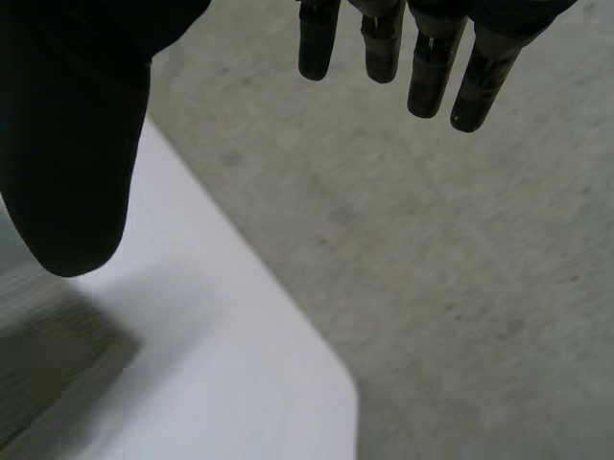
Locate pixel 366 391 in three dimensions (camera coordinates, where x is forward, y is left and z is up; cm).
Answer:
(67.2, -11.3, -29.4)

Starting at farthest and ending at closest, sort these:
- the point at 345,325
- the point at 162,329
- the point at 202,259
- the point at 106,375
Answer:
the point at 345,325
the point at 202,259
the point at 162,329
the point at 106,375

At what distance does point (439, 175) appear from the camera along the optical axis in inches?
22.73

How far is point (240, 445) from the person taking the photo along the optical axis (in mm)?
338

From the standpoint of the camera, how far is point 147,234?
427mm

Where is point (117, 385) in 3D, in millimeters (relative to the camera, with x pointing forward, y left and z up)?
(277, 138, -118)

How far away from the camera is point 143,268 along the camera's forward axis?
1.262ft

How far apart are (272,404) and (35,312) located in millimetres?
257

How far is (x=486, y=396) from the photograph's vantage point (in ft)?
2.09

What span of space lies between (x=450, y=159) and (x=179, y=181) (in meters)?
0.41

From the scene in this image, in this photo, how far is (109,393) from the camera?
0.27 m

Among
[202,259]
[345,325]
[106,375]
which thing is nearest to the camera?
[106,375]

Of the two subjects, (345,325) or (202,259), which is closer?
(202,259)

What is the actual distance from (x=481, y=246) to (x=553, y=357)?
0.22 m

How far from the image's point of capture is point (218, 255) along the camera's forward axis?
53.5cm

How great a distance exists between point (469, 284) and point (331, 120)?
34.1 cm

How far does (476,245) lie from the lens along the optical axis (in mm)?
590

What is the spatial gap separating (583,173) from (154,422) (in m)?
0.62

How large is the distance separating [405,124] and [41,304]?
50.2 cm

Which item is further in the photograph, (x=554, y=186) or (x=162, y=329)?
(x=554, y=186)

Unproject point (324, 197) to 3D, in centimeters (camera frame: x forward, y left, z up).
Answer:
(61.3, -3.4, 4.7)

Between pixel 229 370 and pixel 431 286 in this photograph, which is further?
pixel 431 286

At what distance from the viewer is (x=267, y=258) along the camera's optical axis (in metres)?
0.65
